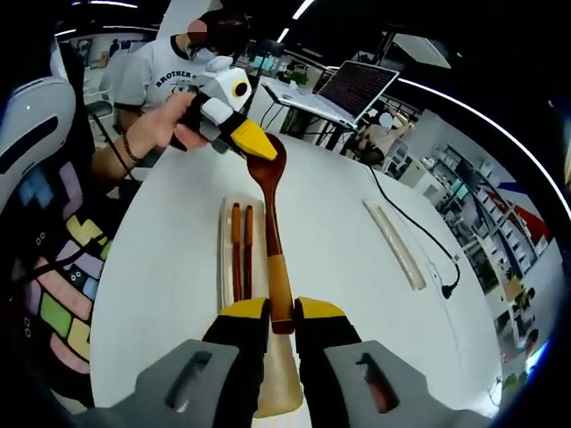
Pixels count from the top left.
Give the depth of the spot at pixel (336,73) relative to the camera. Give it in mm. Digits only. -> 625
Looking at this photo, is the spot at pixel (226,63) or the spot at pixel (301,116) farther from where the picture was taken? -> spot at pixel (301,116)
which one is more distant the spot at pixel (150,184) or the spot at pixel (364,157) -> spot at pixel (364,157)
How far from the spot at pixel (394,300) is the spot at pixel (399,141)? Give it in mm. Digits only. -> 2907
